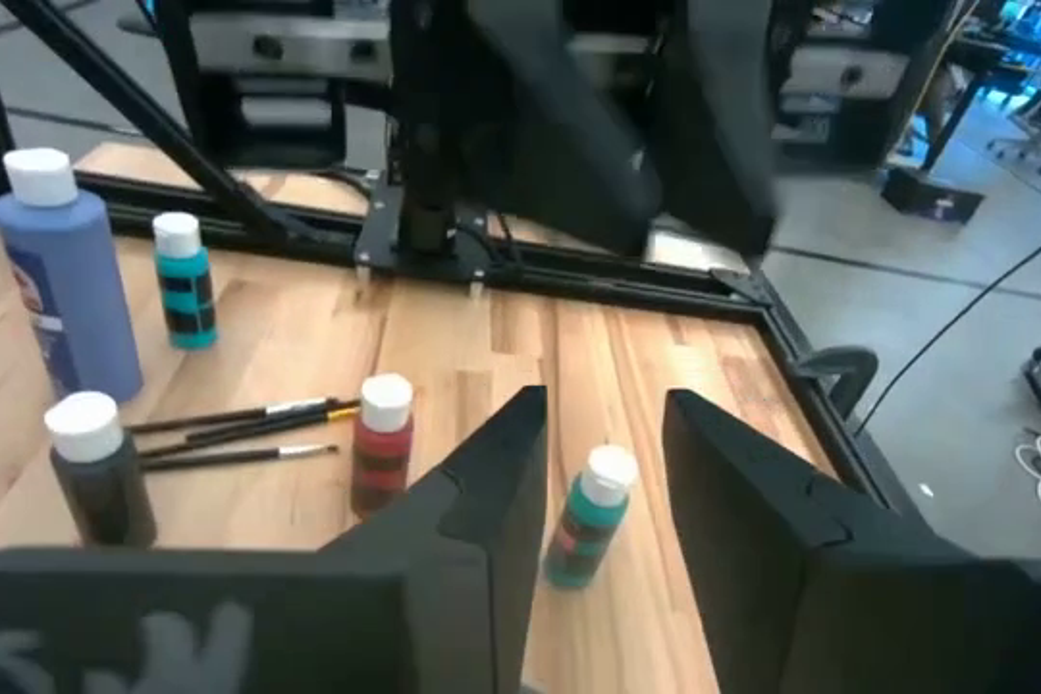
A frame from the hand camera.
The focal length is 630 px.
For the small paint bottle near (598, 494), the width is 0.031 metres.
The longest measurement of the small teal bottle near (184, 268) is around 0.100 metres.
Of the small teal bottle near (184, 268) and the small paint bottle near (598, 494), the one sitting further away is the small teal bottle.
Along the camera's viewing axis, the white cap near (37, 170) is 0.322 metres out.
